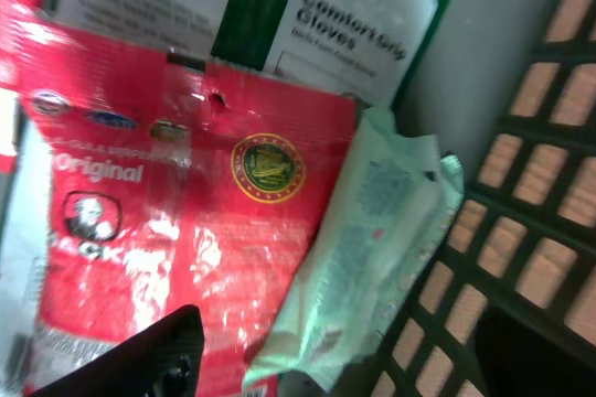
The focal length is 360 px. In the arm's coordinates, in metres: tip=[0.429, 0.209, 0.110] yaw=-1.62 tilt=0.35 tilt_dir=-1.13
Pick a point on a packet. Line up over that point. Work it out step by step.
Packet: pixel (198, 154)
Spot straight below the gripper: (294, 246)
Offset right in the image ≈ -0.033 m
Offset up in the image ≈ 0.038 m
Image right, in the arm's axes = (cos(yaw), sin(yaw)) = (cos(-1.62), sin(-1.62)) = (-0.049, -0.999)
Image up, in the arm's axes = (-sin(yaw), cos(yaw)) = (0.999, -0.049)
Move = offset right · image right + offset up · image up = -0.033 · (-0.049, -0.999) + 0.038 · (0.999, -0.049) = (0.040, 0.031) m
Target = tip + move = (0.429, 0.209) + (0.040, 0.031) = (0.469, 0.240) m
Distance to move = √(0.040² + 0.031²) = 0.051 m
Lined up to begin with (within 0.02 m)? 0.051 ≥ 0.02, so no
